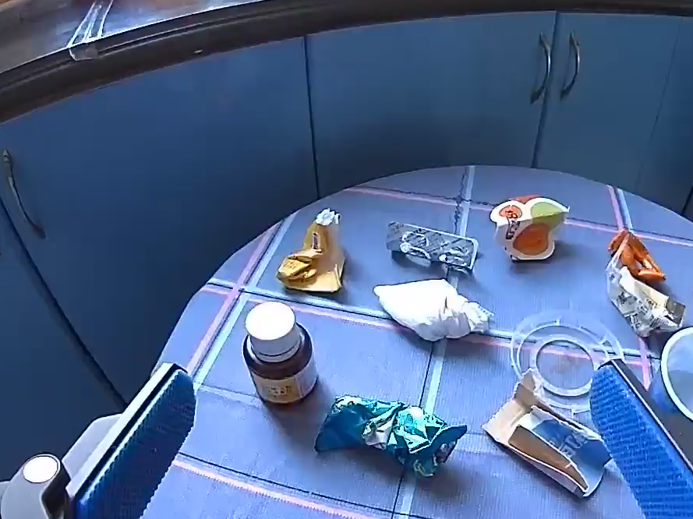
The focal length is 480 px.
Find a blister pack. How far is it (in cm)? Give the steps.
Location: (433, 242)
Edges: (387, 237), (475, 260)
Span in the image = sqrt((475 - 387)^2 + (260 - 237)^2) = 91 px
True span: about 7.5 cm
Distance from the camera = focal length * true span / span in the image = 480 * 7.5 / 91 = 39.6 cm
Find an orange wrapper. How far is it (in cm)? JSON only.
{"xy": [635, 253], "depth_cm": 40.5}
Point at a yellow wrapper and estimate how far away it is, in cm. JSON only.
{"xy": [312, 257], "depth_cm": 38.7}
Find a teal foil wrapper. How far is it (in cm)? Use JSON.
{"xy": [388, 430], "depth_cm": 26.3}
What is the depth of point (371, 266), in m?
0.402
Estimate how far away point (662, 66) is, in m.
0.784
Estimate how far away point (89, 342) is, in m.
0.541
